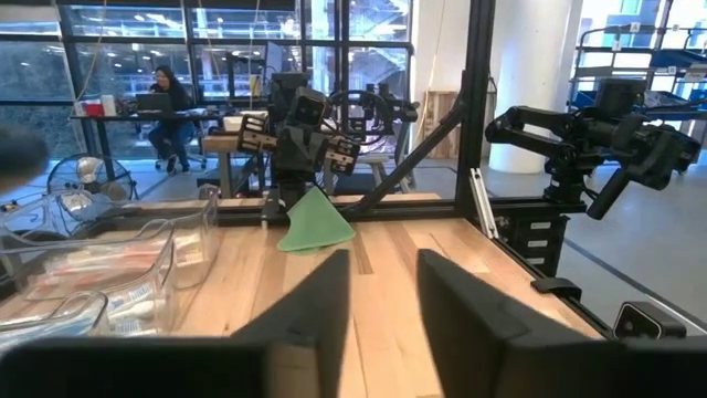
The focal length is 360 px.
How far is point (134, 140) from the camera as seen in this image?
3.721 metres

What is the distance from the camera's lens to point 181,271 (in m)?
0.508

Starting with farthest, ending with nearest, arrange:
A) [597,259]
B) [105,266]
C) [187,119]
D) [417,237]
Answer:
[187,119], [597,259], [417,237], [105,266]

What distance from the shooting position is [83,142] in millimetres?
3800

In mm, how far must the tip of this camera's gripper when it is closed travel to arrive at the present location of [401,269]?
449

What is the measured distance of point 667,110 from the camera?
4.289 m

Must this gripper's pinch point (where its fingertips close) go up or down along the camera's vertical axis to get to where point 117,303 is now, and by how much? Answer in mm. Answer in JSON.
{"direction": "down", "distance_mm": 91}

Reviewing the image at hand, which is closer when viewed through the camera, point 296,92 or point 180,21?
point 296,92

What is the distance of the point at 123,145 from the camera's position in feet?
12.243

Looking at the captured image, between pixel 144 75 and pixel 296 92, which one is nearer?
pixel 296 92

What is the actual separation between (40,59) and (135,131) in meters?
1.370

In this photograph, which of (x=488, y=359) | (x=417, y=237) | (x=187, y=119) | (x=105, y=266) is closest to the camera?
(x=488, y=359)

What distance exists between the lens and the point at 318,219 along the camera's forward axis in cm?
63.1

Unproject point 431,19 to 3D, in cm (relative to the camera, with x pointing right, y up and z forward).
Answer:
(88.0, 213.2, 414.7)

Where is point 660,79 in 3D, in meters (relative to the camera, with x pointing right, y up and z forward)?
(3.644, 1.475, 4.237)

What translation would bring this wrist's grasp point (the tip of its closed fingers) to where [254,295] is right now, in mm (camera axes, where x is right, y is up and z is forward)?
(-146, -106, 369)

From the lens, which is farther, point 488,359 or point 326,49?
point 326,49

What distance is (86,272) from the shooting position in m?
0.476

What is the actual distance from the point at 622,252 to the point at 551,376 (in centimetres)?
319.0

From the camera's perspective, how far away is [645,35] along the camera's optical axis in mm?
4149

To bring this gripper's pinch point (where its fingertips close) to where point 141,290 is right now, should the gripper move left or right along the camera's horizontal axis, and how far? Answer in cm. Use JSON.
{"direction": "left", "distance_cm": 24.0}

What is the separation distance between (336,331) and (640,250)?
3.317 meters

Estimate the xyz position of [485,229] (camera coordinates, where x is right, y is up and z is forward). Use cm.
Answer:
(24.6, -5.1, 67.7)

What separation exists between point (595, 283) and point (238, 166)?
2.318 meters

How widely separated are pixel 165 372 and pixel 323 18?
4000 millimetres

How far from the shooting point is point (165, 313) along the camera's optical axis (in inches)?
16.00

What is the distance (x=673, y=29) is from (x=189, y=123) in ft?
18.111
